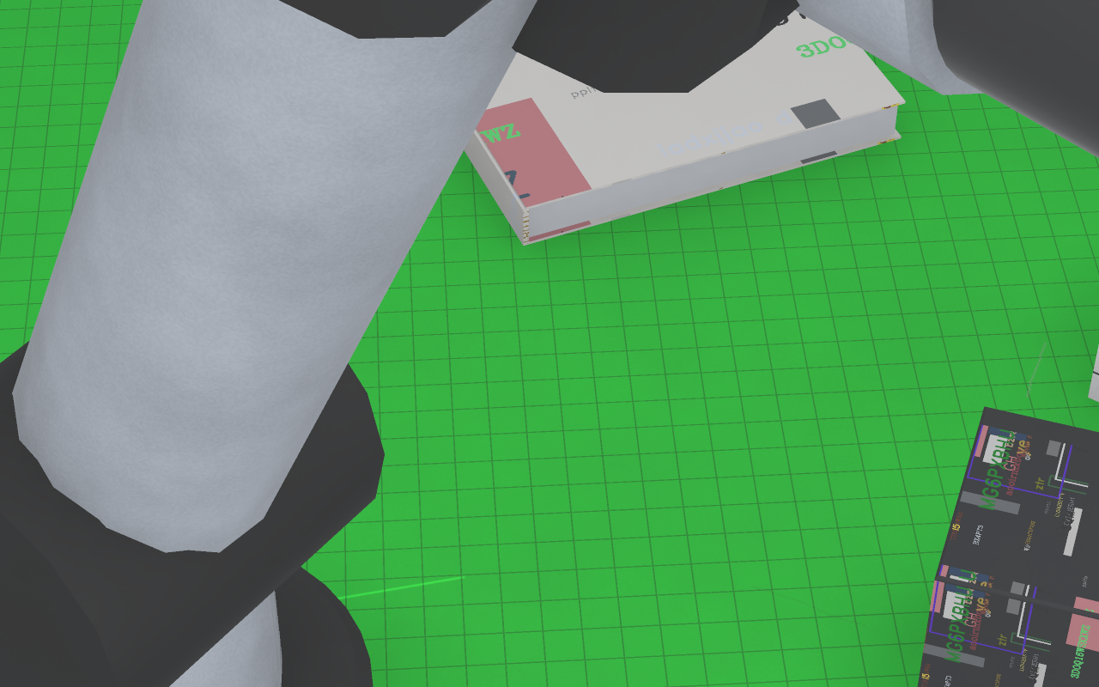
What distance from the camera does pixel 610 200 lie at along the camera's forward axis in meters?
0.869

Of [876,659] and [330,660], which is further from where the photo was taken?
[876,659]

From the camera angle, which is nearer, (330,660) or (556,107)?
(330,660)

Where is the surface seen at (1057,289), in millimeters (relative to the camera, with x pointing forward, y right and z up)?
(850, 163, 17)

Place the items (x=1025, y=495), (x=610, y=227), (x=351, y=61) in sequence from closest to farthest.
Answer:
(x=351, y=61), (x=1025, y=495), (x=610, y=227)

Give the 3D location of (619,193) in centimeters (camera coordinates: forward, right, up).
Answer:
(86.9, 2.3, 4.9)

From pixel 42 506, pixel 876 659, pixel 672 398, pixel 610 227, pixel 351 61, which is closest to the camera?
pixel 351 61

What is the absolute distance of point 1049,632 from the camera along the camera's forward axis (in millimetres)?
663

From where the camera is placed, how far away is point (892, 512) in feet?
2.562

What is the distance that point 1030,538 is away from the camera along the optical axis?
67.2 centimetres

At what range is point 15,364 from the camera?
0.616m

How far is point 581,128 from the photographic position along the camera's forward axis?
881 mm

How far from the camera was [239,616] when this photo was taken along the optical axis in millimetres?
628

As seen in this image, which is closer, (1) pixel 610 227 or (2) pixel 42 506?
(2) pixel 42 506

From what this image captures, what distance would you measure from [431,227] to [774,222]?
0.372 ft

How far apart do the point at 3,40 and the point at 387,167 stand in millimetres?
508

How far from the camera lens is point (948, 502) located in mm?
784

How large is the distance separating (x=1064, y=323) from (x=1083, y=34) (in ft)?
1.552

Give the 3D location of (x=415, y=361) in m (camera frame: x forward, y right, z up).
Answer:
(0.826, -0.042, -0.006)

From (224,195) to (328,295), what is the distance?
38 millimetres

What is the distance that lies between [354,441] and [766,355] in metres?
0.227

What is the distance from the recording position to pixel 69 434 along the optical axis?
565 millimetres

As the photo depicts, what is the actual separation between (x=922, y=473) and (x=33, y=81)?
13.65 inches
